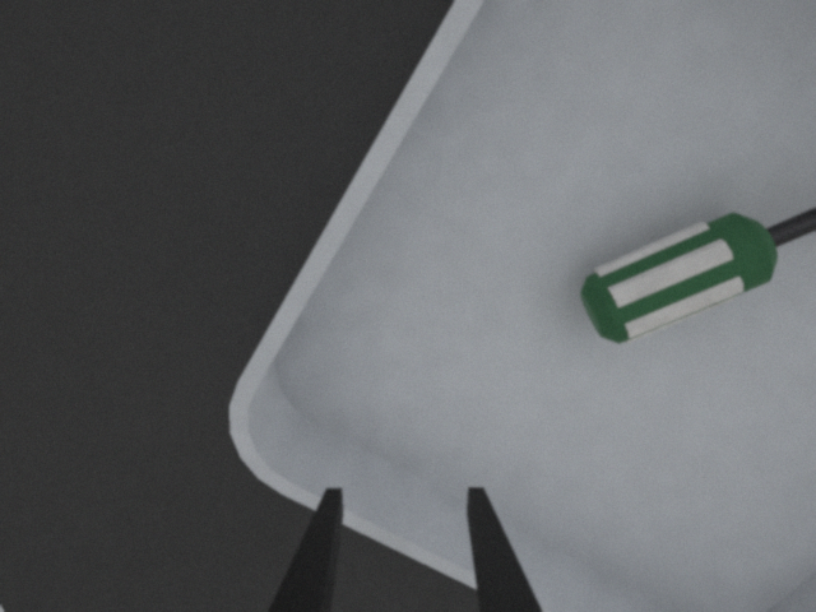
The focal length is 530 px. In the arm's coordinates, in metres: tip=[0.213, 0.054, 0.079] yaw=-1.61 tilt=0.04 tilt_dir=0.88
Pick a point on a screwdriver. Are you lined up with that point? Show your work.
Screwdriver: pixel (686, 274)
Where the gripper would land: (409, 383)
Error right in the image: about 0.062 m
Error up in the image: about 0.038 m
Image right, in the arm's axes = (cos(yaw), sin(yaw)) = (cos(-1.61), sin(-1.61)) = (-0.039, -0.999)
Image up, in the arm's axes = (-sin(yaw), cos(yaw)) = (0.999, -0.039)
Move = error right * image right + error up * image up = 0.062 * (-0.039, -0.999) + 0.038 * (0.999, -0.039) = (0.036, -0.063) m
Goal = tip + move = (0.213, 0.054) + (0.036, -0.063) = (0.249, -0.009) m
Distance to move = sqrt(0.036^2 + (-0.063)^2) = 0.073 m
Lined up (within 0.02 m)? 0.073 >= 0.02, so no
